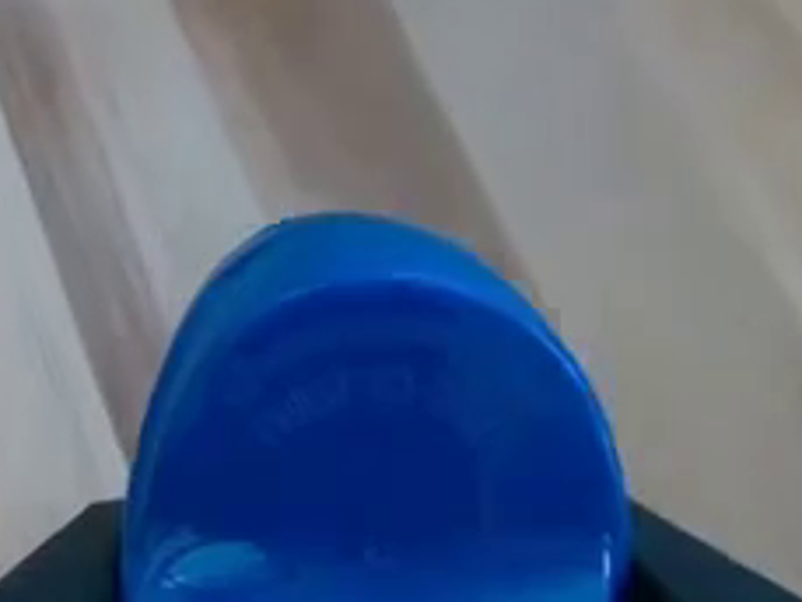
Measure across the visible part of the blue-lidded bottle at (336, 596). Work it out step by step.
Physical size: about 3.7 cm
Endpoints: (124, 596), (618, 596)
Size in the image = 618 - 124 = 494 px
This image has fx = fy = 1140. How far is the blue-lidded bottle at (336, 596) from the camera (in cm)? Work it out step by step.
Depth = focal length * physical size / size in the image = 1140 * 3.7 / 494 = 8.5 cm
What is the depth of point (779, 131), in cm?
23.2
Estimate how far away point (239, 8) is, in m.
0.254
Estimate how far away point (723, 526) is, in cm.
21.1
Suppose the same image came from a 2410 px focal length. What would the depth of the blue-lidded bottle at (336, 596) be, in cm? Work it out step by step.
Depth = focal length * physical size / size in the image = 2410 * 3.7 / 494 = 18.1 cm
